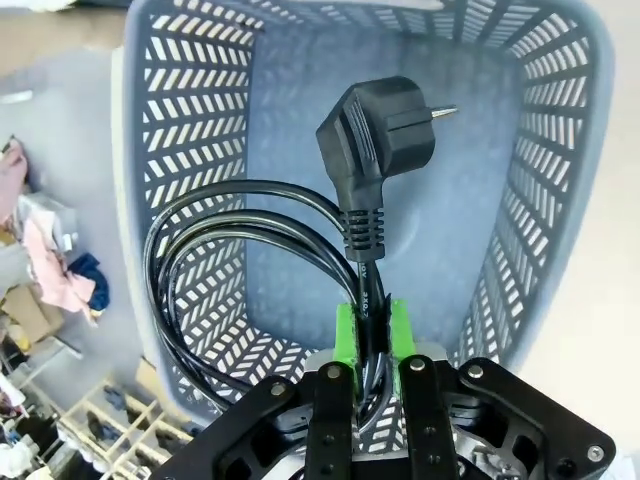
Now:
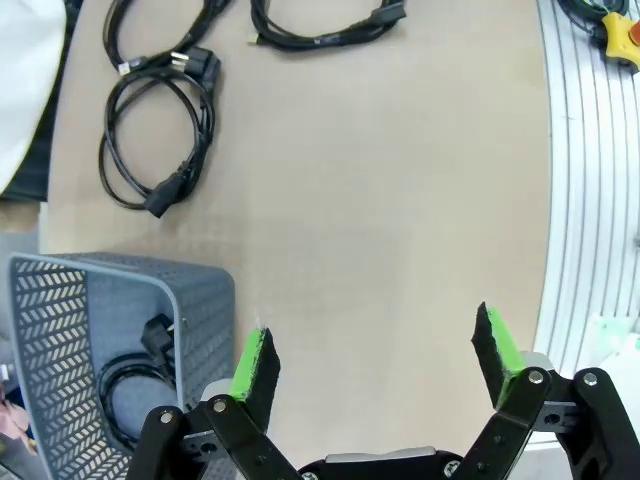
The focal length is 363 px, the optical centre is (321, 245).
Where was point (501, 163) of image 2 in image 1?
out of view
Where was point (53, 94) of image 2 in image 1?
out of view
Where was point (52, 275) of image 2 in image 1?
[206, 46]
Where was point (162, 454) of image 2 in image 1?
on the gripper
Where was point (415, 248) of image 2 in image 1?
out of view
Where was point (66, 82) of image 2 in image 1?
out of view
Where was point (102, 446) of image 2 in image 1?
[238, 325]
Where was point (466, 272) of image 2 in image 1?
out of view
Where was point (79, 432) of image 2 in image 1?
[213, 308]
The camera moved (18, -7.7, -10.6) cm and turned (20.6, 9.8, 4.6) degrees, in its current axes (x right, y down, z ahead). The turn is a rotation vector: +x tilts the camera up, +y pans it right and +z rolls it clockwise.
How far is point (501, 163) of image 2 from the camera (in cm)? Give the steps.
Match in image 1: out of view, so can't triangulate
Depth ≈ 31.0 cm
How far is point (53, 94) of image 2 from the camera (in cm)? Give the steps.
Match in image 1: out of view, so can't triangulate
Depth ≈ 37.5 cm
